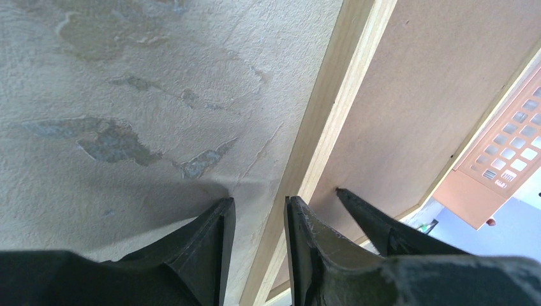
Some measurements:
- Roughly how far is the spot at 356,166 from the spot at 220,116 in the actual scene?
- 12.8 centimeters.
- Distance of the spot at 375,50 from the lens?
- 12.7 centimeters.
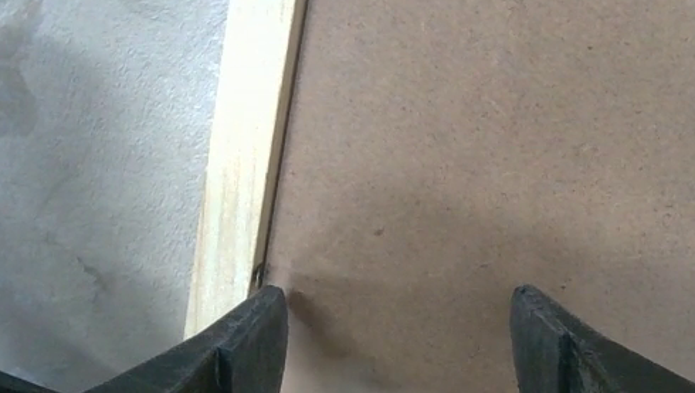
- Roughly how far is the spot at 600,84 from the spot at 61,186 in the actual scene?
- 14.0 centimeters.
- Distance of the spot at 600,84 from the lens?
- 13.6 centimeters.
